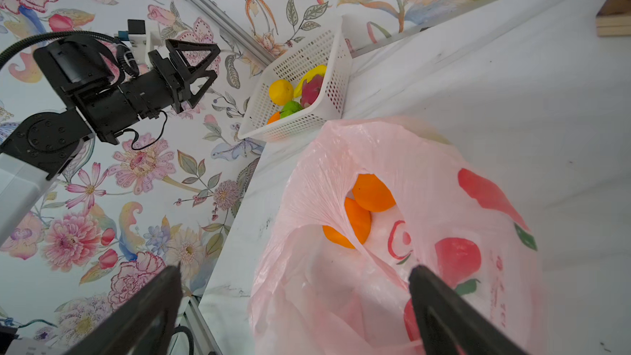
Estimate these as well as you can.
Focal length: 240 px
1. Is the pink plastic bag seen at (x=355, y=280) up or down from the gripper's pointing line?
To aim directly at the pink plastic bag seen at (x=355, y=280), the end effector must shift, in its own frame, down.
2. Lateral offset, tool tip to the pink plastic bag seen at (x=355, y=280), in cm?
Seen from the wrist camera, the pink plastic bag seen at (x=355, y=280) is offset from the fingertips by 9.0 centimeters to the right.
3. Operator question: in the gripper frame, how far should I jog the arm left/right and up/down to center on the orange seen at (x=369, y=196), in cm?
The in-plane displacement from the gripper axis to the orange seen at (x=369, y=196) amounts to 11.0 centimeters to the right and 13.5 centimeters down.
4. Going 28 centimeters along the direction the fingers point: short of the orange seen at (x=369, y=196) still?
Nope
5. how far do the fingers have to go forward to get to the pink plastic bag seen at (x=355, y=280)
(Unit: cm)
The along-axis distance from the fingertips to the pink plastic bag seen at (x=355, y=280) works out to 17.5 centimeters.
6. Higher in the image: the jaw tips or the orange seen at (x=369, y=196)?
In the image, the orange seen at (x=369, y=196) appears higher than the jaw tips.
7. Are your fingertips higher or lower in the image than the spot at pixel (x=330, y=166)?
The fingertips are lower in the image.
